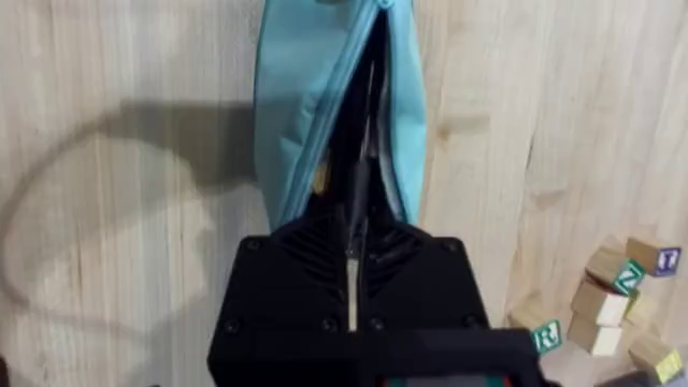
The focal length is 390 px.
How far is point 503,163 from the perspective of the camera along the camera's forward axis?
1.075ft

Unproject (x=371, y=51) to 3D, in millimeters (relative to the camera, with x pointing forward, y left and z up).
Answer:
(204, -12, 71)

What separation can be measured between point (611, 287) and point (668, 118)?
16.8 cm

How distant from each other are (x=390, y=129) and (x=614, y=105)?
25.7 cm

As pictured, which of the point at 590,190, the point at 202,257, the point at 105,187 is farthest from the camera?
the point at 590,190

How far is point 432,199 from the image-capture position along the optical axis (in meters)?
0.316

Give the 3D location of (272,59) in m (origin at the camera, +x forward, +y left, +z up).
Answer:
(0.222, 0.043, 0.073)

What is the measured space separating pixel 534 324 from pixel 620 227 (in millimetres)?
137

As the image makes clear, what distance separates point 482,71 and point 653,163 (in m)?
0.214

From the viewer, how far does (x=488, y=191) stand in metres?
0.330

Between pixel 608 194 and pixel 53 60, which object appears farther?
pixel 608 194

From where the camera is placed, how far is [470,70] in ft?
0.984

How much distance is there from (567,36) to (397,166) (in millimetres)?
218

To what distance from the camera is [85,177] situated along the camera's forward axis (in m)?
0.242

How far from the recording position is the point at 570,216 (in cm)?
36.2

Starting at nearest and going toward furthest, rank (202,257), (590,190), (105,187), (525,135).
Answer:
1. (105,187)
2. (202,257)
3. (525,135)
4. (590,190)

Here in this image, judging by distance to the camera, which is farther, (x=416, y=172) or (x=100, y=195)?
(x=100, y=195)

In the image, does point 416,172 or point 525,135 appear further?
point 525,135

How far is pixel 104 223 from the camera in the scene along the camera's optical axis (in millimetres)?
251

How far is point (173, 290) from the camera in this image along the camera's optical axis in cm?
27.4

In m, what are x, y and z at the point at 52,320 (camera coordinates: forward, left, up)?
(0.256, 0.193, -0.087)

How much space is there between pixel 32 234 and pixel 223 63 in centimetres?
15.7

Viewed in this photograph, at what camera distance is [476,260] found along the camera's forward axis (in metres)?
0.342
